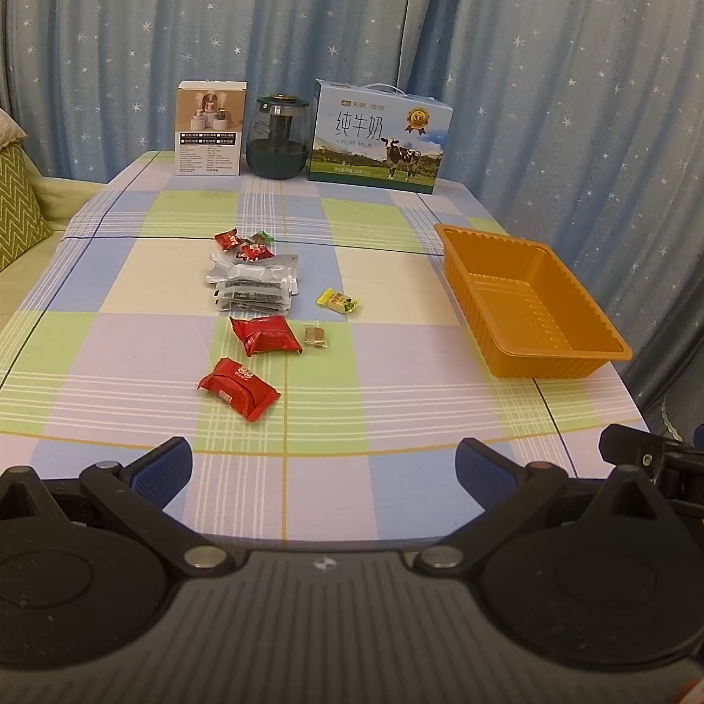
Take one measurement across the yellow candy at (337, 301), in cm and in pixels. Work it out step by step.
Physical size ≈ 4.5 cm
Endpoints: (320, 295), (355, 308)
Apparent size = √((355 - 320)² + (308 - 295)²) = 37 px
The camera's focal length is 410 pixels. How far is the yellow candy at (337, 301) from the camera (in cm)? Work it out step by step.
Distance from the camera = focal length × physical size / apparent size = 410 × 4.5 / 37 = 49.9 cm
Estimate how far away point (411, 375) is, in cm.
41.9
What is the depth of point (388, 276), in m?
0.553
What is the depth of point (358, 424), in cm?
36.3
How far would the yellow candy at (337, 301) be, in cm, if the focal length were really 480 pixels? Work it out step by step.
Distance from the camera = focal length × physical size / apparent size = 480 × 4.5 / 37 = 58.4 cm
